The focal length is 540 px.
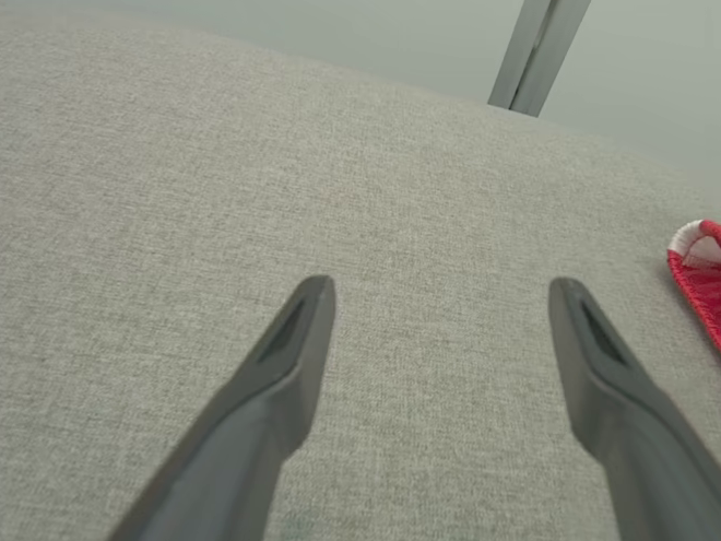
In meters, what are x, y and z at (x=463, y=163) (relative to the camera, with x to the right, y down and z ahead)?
(0.061, -0.062, 0.304)

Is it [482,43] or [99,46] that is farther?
[482,43]

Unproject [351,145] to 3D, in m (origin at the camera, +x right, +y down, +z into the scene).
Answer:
(-0.004, -0.068, 0.293)

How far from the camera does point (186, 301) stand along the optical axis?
0.196 metres

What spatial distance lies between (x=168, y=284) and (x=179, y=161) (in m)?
0.077

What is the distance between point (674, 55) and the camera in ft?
2.076

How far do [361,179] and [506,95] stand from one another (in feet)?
1.627

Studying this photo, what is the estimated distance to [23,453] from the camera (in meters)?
0.154

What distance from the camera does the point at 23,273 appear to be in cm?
19.4

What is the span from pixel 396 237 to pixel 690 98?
2.115 ft

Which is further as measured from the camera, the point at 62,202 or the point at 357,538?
the point at 62,202

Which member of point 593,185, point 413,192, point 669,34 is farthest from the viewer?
point 669,34

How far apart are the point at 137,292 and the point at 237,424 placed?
137 millimetres

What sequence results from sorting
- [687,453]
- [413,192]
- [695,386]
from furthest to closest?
[413,192]
[695,386]
[687,453]

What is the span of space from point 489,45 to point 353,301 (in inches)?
21.61

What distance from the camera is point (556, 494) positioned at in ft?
0.549

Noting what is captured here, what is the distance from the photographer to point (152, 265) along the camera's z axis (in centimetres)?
20.6

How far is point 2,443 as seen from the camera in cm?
15.4

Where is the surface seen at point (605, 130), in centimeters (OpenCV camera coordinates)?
(34.3, -19.6, 70.5)

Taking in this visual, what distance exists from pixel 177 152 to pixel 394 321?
13.4 cm

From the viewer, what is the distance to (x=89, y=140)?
0.831 ft

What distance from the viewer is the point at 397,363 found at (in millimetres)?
193

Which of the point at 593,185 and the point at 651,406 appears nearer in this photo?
the point at 651,406
